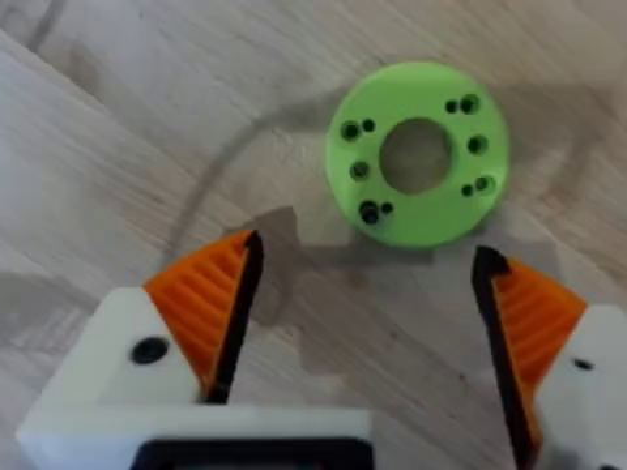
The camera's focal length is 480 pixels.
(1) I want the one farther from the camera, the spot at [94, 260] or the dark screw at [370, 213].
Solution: spot at [94, 260]
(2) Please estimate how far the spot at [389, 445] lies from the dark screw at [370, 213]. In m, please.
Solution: 0.140
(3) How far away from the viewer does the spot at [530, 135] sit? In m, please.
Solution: 0.233
